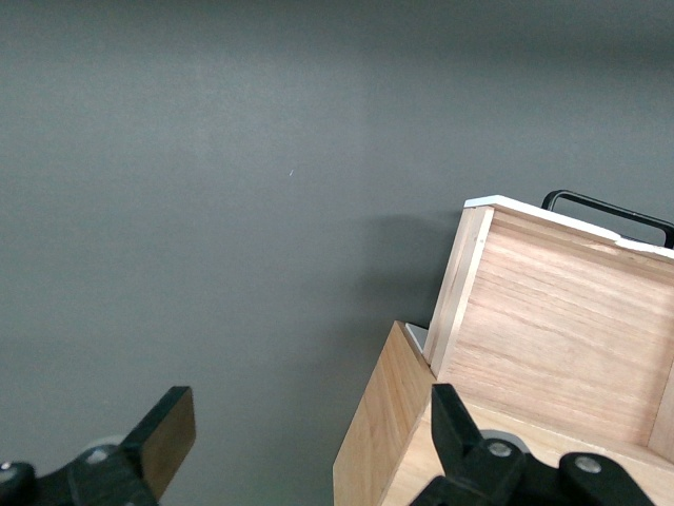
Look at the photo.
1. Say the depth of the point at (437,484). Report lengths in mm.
Its depth is about 87 millimeters.
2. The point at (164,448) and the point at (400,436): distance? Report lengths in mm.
They're about 339 millimeters apart.
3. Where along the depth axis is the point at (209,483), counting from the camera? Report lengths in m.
Approximately 0.633 meters.
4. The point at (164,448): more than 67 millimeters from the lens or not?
Yes
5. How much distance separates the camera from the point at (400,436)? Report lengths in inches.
Estimated at 16.5 inches.
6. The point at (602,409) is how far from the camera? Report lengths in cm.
49.4 centimeters from the camera.
